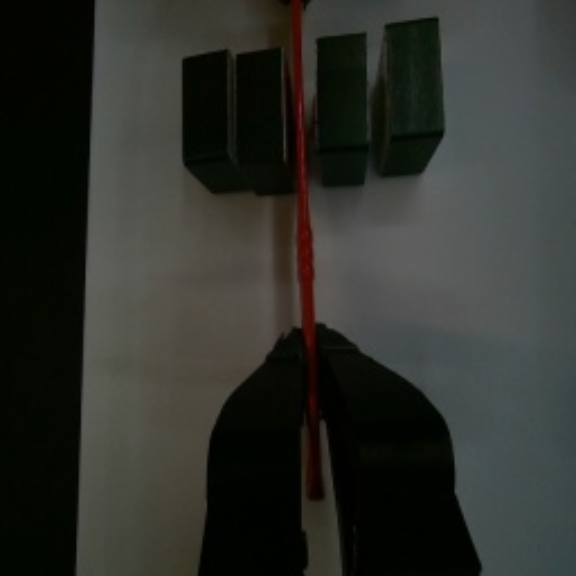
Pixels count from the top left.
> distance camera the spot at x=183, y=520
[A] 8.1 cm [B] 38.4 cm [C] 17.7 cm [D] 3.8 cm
C
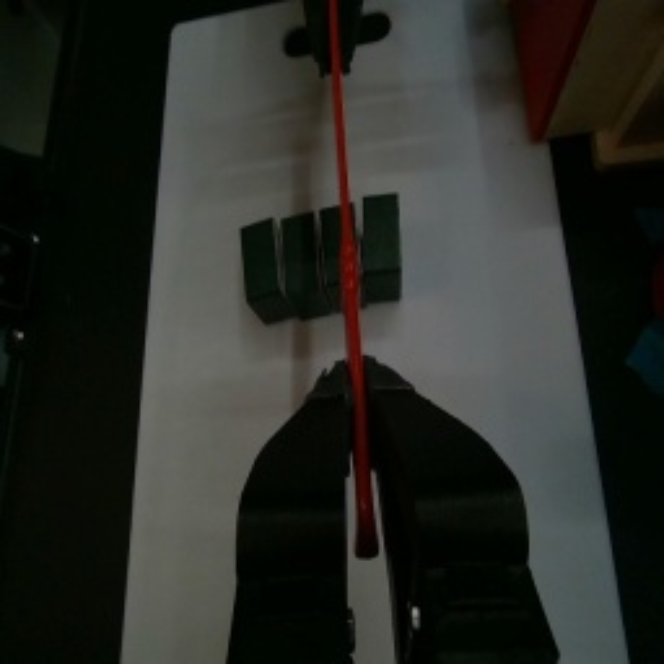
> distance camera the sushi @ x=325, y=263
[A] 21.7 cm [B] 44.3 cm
A
